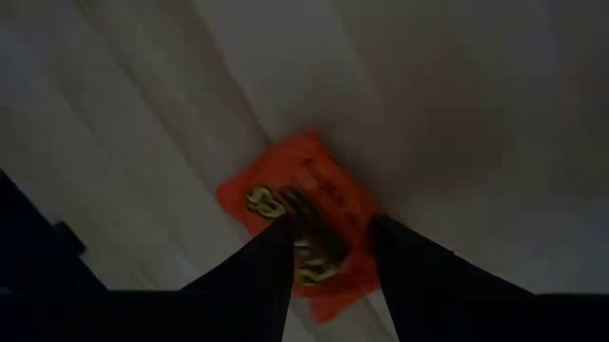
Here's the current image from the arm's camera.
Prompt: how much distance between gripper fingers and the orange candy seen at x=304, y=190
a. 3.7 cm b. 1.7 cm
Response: b. 1.7 cm

